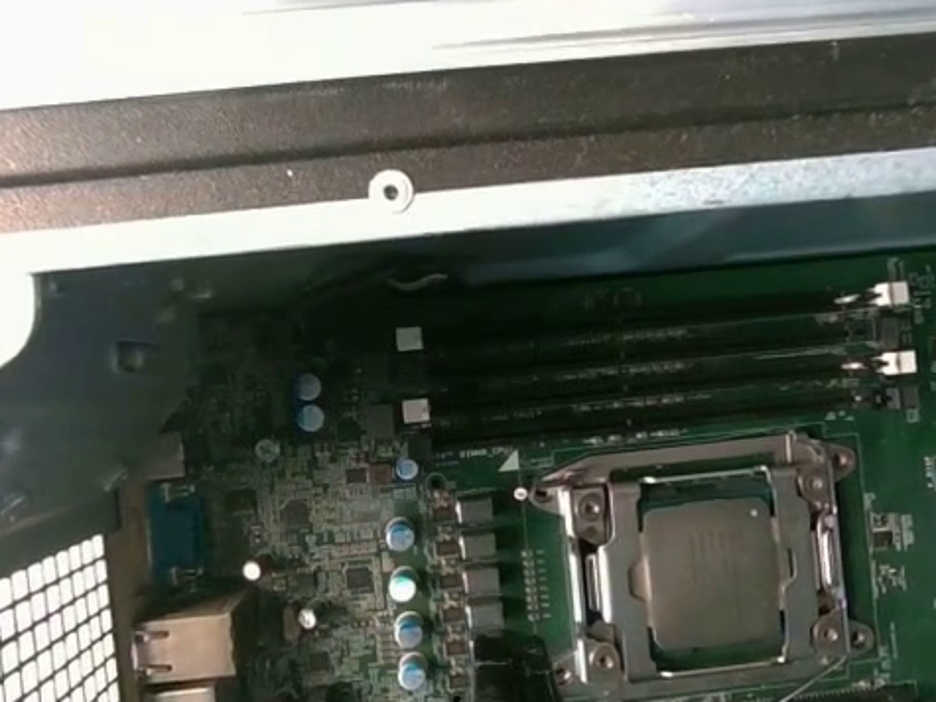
To sit in the horizontal centre of the image, should the cpu move right or left? Left
Does the cpu come in wider than 20 millimeters? (yes/no) Yes
